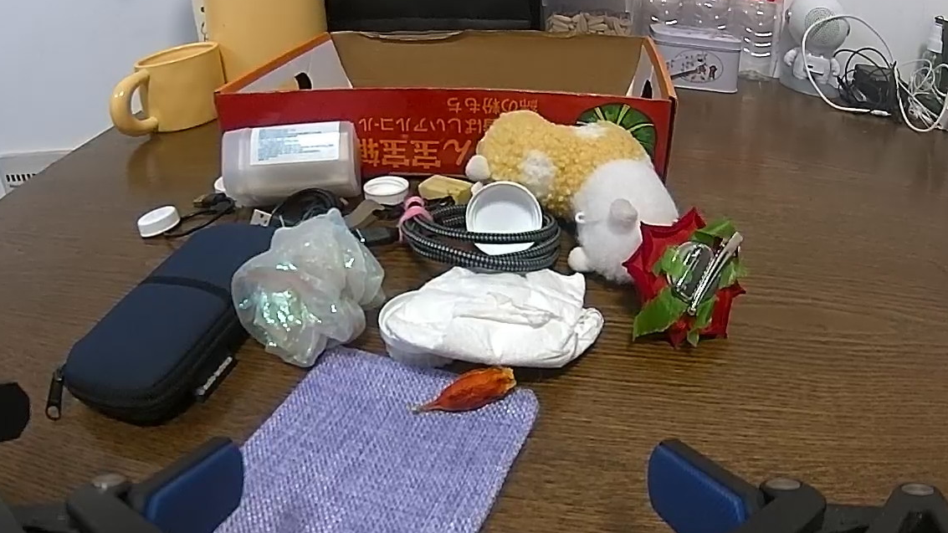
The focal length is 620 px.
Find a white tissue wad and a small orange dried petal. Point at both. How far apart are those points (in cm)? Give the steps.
White tissue wad: at (495, 318), depth ≈ 25.0 cm
Small orange dried petal: at (473, 390), depth ≈ 23.8 cm
Gap in the image plane ≈ 2.9 cm
Depth gap = 25.0 − 23.8 = 1.2 cm
Total distance = √(gap in the image plane² + depth gap²) = √(2.9² + 1.2²) = 3.1 cm
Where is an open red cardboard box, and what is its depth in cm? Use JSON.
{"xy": [447, 110], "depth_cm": 39.6}
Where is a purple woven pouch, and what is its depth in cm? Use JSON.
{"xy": [363, 480], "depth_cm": 21.7}
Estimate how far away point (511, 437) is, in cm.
23.0
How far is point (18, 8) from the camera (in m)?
0.93
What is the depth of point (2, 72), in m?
1.02
